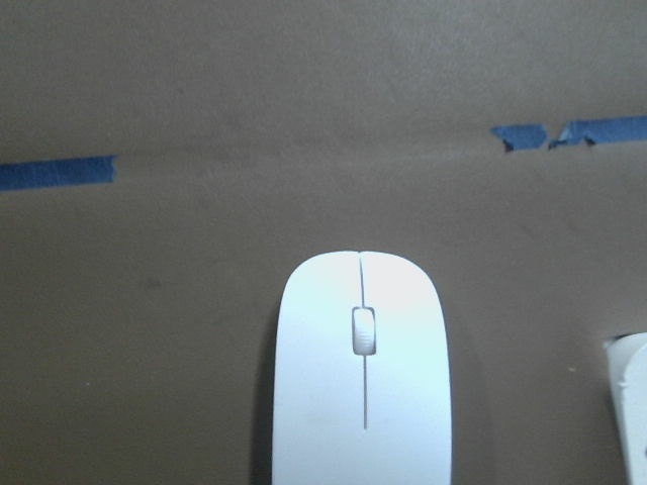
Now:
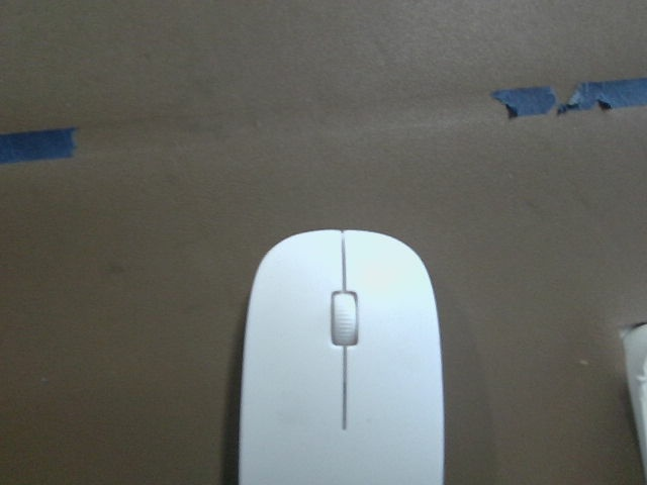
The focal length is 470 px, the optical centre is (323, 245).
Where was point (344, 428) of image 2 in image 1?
[365, 428]
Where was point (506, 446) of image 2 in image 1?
[504, 445]
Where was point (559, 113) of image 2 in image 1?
[550, 148]
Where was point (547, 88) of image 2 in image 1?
[539, 125]
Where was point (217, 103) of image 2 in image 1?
[245, 135]
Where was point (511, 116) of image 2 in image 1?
[507, 150]
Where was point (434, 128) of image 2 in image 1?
[439, 160]
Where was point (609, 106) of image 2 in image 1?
[594, 142]
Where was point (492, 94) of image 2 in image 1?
[491, 130]
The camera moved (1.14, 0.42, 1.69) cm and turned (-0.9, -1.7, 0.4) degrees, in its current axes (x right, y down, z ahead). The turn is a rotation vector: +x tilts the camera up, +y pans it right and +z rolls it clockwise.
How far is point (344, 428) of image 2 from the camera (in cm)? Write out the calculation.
Match in image 1: (365, 428)
Lens distortion: small
With the camera's turn undone = (365, 428) rotated by (0.9, 1.7, -0.4) degrees = (380, 420)
Disparity in x = 380 - 344 = 36 px
Pixels from centre = 380 - 323 = 57 px
Depth = (focal length * move right - pixels from centre * move ahead) / disparity = (470 * 1.14 - 57 * 1.69) / 36 = (535.8 - 96.33) / 36 = 439.47 / 36 = 12.2 cm
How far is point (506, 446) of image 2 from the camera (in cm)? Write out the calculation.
Match in image 1: (504, 445)
Lens distortion: small
With the camera's turn undone = (504, 445) rotated by (0.9, 1.7, -0.4) degrees = (520, 437)
Disparity in x = 520 - 506 = 14 px
Pixels from centre = 520 - 323 = 197 px
Depth = (focal length * move right - pixels from centre * move ahead) / disparity = (470 * 1.14 - 197 * 1.69) / 14 = (535.8 - 332.93) / 14 = 202.87 / 14 = 14.5 cm
